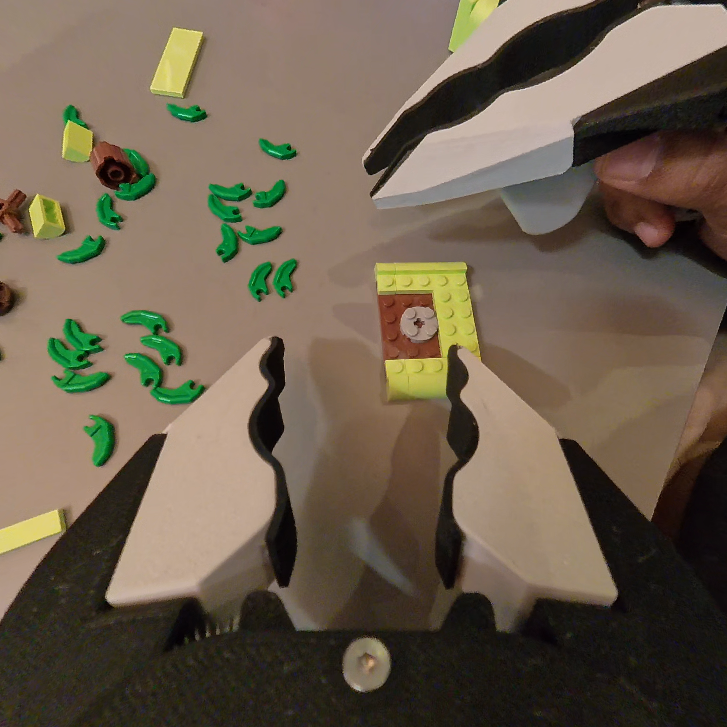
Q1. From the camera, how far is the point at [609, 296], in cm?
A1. approx. 19 cm

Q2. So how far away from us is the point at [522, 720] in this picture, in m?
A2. approx. 0.04 m

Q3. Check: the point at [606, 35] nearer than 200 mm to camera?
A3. yes

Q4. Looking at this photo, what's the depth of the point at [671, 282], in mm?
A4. approx. 197 mm

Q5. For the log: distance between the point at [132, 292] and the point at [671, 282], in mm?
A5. approx. 250 mm

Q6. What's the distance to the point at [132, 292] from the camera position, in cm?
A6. approx. 18 cm

